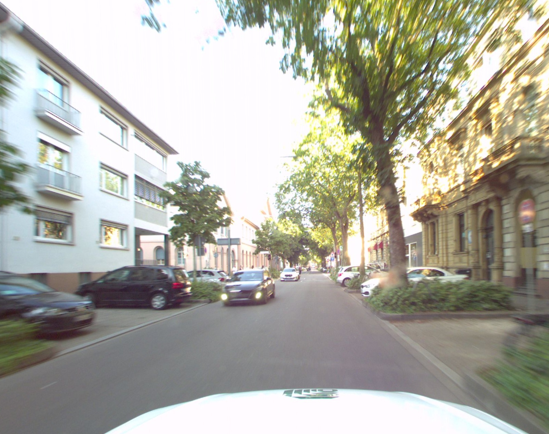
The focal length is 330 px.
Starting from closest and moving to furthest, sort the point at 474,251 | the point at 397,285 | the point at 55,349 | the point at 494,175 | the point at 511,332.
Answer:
the point at 511,332
the point at 55,349
the point at 397,285
the point at 494,175
the point at 474,251

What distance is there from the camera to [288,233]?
64233 mm

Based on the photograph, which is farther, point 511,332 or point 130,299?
point 130,299

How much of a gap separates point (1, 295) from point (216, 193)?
10412mm

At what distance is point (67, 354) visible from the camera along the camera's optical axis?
6.42 meters

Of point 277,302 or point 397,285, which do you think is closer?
point 397,285

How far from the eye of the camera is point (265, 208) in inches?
3118

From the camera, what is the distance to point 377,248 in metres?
42.9

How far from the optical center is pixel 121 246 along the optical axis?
69.7 feet

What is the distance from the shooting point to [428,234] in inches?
938

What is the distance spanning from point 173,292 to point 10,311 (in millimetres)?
5800

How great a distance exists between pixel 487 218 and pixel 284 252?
4057cm

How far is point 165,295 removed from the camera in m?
12.7

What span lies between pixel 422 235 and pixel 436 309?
17.2m

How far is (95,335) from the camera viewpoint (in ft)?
26.4

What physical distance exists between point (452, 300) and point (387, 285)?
2.52 m

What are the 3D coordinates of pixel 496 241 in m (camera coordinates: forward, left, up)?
(13.96, -9.89, -1.05)

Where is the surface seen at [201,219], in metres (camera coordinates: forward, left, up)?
(16.64, 3.40, -0.23)

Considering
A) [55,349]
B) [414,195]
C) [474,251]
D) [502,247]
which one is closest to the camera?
[55,349]

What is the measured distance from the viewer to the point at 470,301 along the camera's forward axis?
9160 mm

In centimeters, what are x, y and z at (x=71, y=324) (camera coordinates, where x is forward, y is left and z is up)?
(781, 456, -245)

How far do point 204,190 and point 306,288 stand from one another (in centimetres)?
930

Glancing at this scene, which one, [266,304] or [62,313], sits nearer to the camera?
[62,313]
